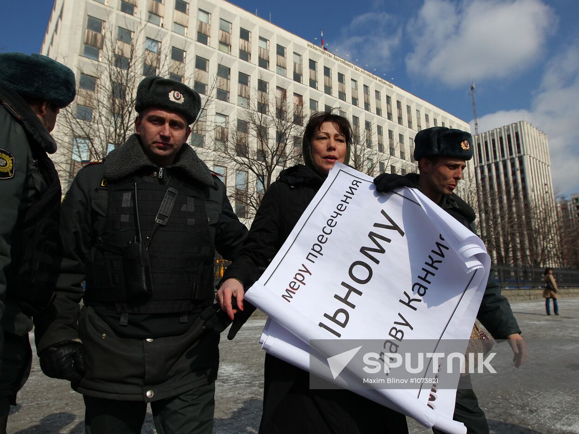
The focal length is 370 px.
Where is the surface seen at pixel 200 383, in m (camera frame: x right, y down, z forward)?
(-0.44, 0.81, 1.82)

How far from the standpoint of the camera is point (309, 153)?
6.99 ft

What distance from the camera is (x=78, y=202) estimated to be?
1814 mm

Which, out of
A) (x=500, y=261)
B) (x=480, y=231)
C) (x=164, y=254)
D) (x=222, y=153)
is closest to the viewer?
(x=164, y=254)

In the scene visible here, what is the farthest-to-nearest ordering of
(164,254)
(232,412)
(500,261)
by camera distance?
(500,261) → (232,412) → (164,254)

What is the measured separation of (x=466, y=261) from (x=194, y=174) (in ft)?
4.56

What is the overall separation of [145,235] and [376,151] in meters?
25.1

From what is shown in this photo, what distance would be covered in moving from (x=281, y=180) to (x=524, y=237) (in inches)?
1667

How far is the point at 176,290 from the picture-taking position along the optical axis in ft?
5.95

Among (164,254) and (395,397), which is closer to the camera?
(395,397)

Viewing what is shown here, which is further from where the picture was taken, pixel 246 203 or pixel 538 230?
pixel 538 230

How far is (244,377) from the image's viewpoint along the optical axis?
185 inches

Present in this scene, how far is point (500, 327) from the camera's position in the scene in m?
2.09

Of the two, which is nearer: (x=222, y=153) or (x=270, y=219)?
(x=270, y=219)

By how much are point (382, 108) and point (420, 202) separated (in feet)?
141

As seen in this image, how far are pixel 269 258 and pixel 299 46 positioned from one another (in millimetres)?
37443

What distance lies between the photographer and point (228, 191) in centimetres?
2547

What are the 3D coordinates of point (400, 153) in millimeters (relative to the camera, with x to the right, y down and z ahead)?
(12572, -7204, 42262)

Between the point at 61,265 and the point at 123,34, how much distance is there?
2667cm

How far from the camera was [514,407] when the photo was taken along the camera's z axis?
3740 millimetres

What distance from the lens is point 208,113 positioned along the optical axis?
27.5 meters

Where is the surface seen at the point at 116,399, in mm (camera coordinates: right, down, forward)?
(-752, 793, 1615)

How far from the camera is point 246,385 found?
170 inches
